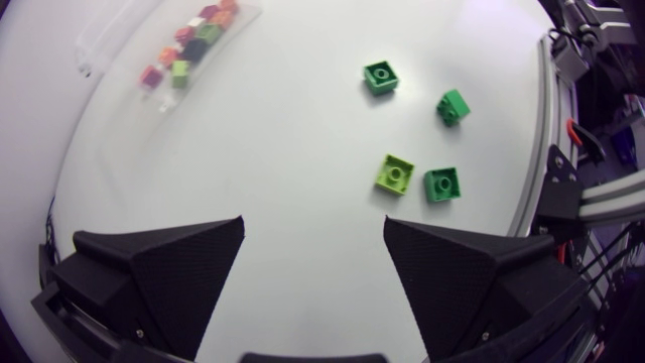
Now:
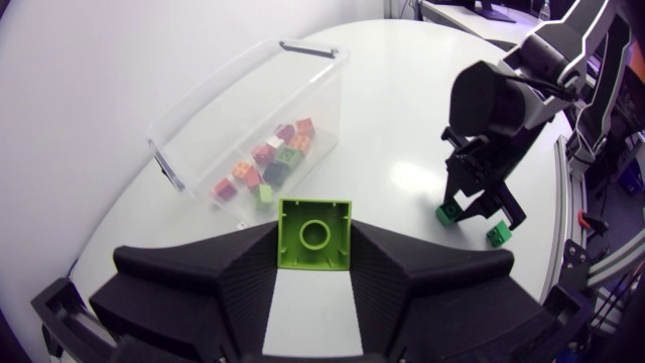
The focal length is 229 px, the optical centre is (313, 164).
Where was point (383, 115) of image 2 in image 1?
out of view
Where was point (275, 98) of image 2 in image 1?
out of view
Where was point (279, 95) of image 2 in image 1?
out of view
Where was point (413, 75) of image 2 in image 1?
out of view
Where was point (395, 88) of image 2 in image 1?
out of view
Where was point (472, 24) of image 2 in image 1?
out of view
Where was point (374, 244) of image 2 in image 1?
on the gripper
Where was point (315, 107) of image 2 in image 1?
out of view
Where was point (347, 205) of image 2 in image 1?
moved
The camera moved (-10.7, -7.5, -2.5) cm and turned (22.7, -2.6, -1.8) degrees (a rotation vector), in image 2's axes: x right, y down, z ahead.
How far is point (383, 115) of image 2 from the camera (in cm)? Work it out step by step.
Same point in image 1: out of view, so can't triangulate
Estimated depth ≈ 44.7 cm
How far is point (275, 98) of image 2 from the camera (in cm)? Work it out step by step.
Same point in image 1: out of view, so can't triangulate
Estimated depth ≈ 44.1 cm
